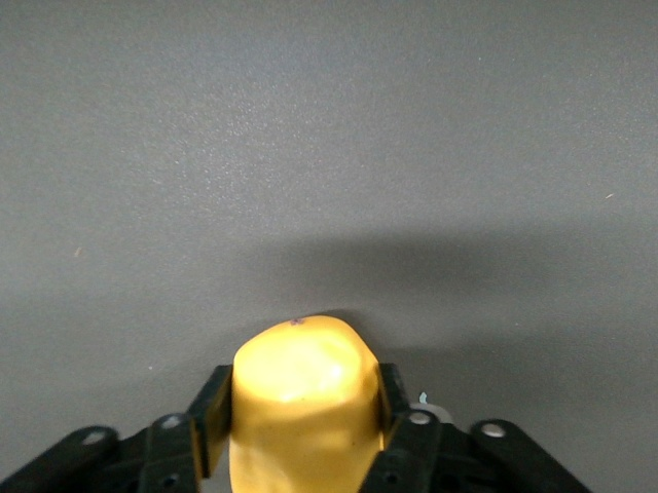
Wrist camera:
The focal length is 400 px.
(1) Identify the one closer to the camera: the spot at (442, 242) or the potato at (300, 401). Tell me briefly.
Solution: The potato at (300, 401) is the nearer one.
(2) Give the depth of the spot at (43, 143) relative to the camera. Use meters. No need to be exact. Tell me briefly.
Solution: I'd estimate 0.17 m.
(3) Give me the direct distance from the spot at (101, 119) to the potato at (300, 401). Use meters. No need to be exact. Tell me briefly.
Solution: Around 0.14 m.
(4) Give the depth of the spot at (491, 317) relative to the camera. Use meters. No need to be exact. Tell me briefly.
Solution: I'd say 0.17 m.
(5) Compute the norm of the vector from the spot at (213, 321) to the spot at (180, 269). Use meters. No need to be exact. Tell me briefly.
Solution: Looks like 0.03 m.
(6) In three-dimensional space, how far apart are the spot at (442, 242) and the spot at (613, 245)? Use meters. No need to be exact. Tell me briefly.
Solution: Straight line: 0.07 m.
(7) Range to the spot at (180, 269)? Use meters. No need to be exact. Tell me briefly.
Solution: Roughly 0.17 m.
